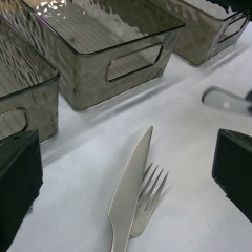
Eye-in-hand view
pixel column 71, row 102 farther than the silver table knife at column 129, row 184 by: 0.061 metres.
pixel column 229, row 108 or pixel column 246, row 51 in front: Pixel column 229, row 108.
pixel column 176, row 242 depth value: 0.190 metres.
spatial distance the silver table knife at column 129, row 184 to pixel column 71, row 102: 0.117 metres.
